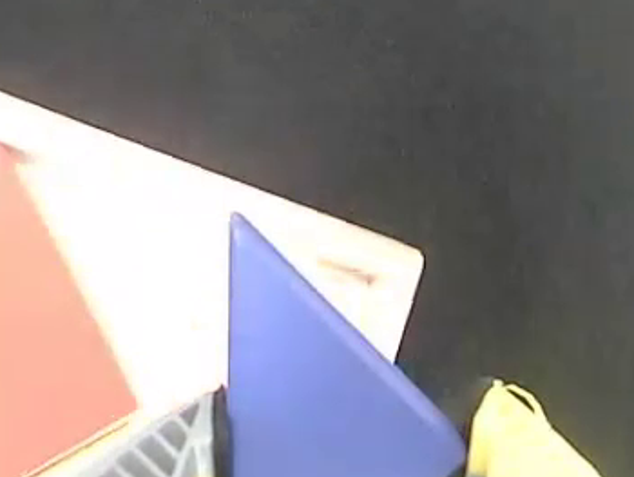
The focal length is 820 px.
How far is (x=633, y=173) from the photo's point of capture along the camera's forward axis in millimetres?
269

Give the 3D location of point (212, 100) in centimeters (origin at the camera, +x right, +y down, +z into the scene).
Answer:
(-2.7, -3.5, 21.2)

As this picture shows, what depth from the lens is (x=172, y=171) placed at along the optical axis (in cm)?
20.5

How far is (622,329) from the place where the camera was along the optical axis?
26.6 centimetres

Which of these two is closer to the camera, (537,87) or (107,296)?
(107,296)

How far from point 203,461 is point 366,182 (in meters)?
0.13

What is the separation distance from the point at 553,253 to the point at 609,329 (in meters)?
0.03

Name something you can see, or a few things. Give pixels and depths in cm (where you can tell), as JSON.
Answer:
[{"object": "tray", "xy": [160, 211], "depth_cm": 20.4}, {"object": "orange triangle", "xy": [0, 356], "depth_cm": 18.5}, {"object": "large blue triangle", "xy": [316, 428]}]

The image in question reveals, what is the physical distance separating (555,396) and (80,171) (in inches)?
6.14

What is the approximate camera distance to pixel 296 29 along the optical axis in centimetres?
22.2

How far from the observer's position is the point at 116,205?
0.655ft

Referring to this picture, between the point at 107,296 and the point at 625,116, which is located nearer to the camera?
the point at 107,296

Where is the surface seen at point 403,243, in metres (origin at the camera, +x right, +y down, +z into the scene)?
(0.024, 0.002, 0.230)

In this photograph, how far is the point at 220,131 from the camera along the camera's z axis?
8.37 inches

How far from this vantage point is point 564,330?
25.7cm

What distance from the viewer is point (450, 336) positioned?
24.0 centimetres

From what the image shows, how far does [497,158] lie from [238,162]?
3.17 inches
